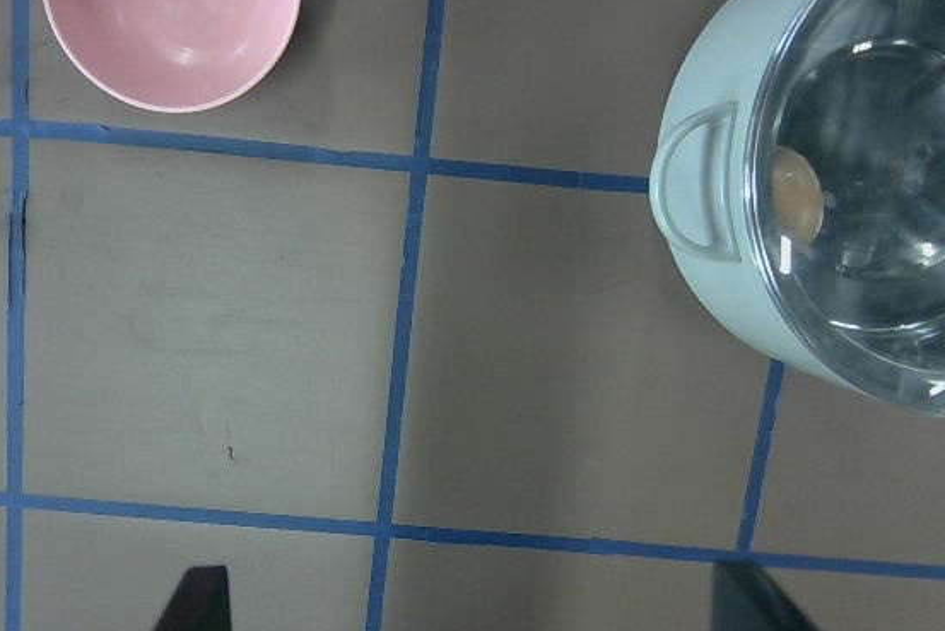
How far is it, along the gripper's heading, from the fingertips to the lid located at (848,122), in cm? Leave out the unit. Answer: 29.4
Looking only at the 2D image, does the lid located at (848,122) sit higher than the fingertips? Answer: yes
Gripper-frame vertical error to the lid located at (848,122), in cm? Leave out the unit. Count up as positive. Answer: +12.5
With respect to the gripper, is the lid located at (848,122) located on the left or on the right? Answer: right
